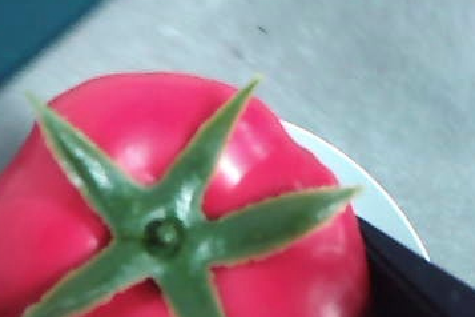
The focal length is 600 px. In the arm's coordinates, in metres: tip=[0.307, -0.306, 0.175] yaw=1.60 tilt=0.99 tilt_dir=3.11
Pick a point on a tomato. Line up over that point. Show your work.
Tomato: at (293, 301)
Where the gripper would land: (167, 235)
Error right in the image ≈ 0.018 m
Error up in the image ≈ -0.019 m
Image right, in the arm's axes = (cos(yaw), sin(yaw)) = (cos(1.60), sin(1.60)) = (-0.029, 1.000)
Image up, in the arm's axes = (-sin(yaw), cos(yaw)) = (-1.000, -0.029)
Move = error right × image right + error up × image up = 0.018 × (-0.029, 1.000) + (-0.019) × (-1.000, -0.029) = (0.018, 0.019) m
Target = tip + move = (0.307, -0.306) + (0.018, 0.019) = (0.325, -0.287) m
Distance to move = √(0.018² + 0.019²) = 0.026 m
Lined up to begin with (within 0.02 m)? 0.026 ≥ 0.02, so no
